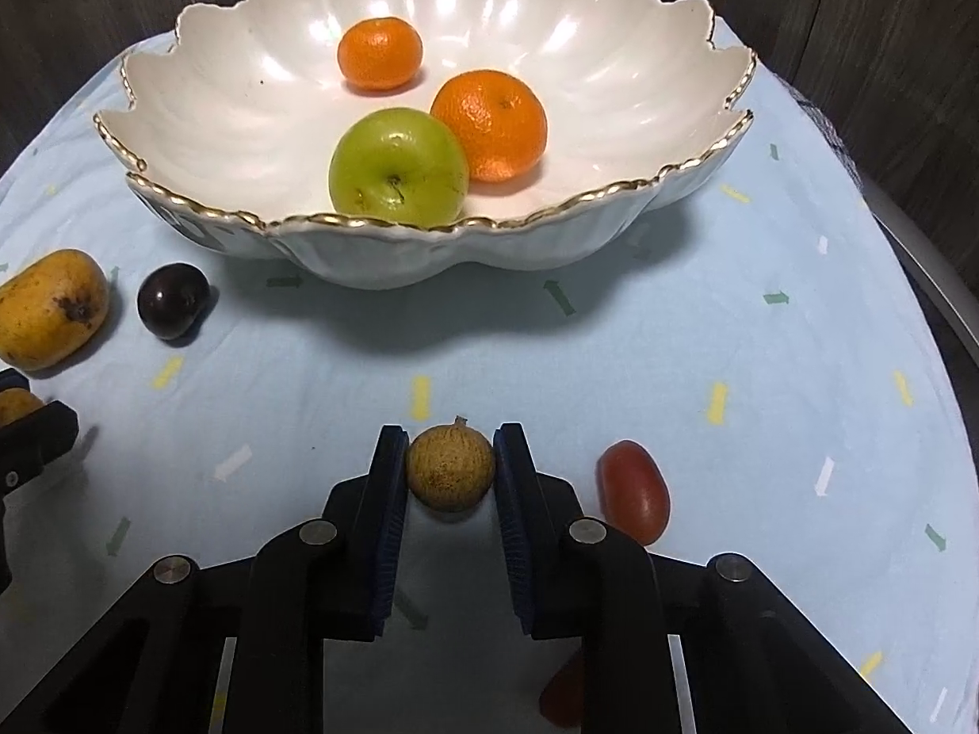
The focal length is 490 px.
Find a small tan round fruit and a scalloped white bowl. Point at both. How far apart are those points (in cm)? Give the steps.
Small tan round fruit: pixel (449, 468), depth ≈ 10.7 cm
Scalloped white bowl: pixel (221, 83), depth ≈ 22.6 cm
Gap across the image ≈ 20.4 cm
Depth gap = 22.6 − 10.7 = 11.9 cm
Straight-line distance = √(gap across the image² + depth gap²) = √(20.4² + 11.9²) = 23.6 cm
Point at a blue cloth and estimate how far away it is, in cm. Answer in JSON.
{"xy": [720, 321], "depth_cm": 15.9}
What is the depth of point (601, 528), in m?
0.076
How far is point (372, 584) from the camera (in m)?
0.068
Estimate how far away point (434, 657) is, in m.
0.103
